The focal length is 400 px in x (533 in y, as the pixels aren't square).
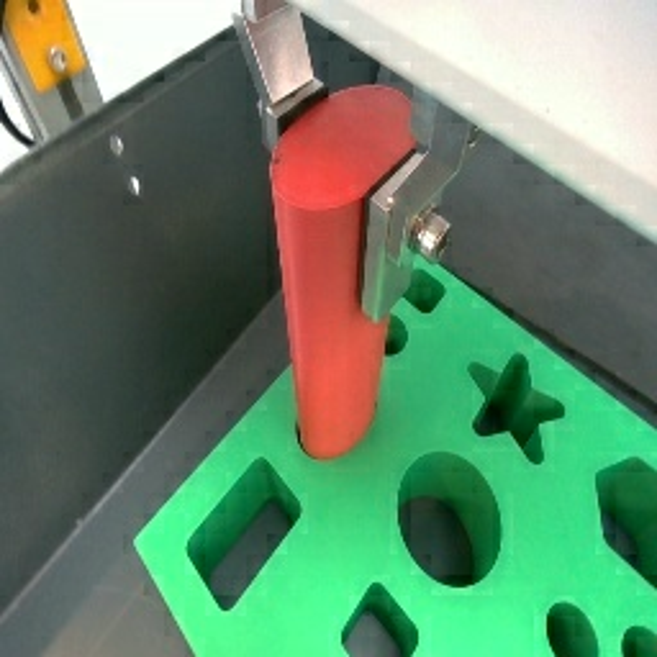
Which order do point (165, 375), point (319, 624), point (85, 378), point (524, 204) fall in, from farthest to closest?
point (524, 204)
point (165, 375)
point (85, 378)
point (319, 624)

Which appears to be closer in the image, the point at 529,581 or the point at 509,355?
the point at 529,581

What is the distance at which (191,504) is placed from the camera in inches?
8.20

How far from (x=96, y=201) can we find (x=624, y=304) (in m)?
0.353

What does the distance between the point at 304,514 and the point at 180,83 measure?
20.1 centimetres

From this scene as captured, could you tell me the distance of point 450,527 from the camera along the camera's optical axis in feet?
0.807

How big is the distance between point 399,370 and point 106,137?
0.194m

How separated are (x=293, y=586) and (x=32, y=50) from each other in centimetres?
25.7

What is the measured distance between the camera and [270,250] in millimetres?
328

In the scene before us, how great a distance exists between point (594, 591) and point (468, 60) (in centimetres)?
20.1

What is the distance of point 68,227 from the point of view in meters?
0.211

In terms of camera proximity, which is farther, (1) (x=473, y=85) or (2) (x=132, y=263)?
(2) (x=132, y=263)

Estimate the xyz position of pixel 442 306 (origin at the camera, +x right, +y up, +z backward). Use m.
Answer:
(0.082, 0.011, -0.270)

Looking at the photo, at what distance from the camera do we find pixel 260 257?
32.1 centimetres

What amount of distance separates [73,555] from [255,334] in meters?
0.162

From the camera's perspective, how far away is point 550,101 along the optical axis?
0.216 feet

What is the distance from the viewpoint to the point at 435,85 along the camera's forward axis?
0.079m

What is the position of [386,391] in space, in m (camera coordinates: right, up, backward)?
(0.039, -0.028, -0.239)

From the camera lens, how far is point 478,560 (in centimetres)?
22.7

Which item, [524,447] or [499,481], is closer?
[499,481]

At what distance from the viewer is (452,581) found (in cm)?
23.2

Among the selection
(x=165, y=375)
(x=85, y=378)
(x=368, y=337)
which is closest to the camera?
(x=368, y=337)

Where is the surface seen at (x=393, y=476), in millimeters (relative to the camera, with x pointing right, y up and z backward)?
(39, -59, -214)
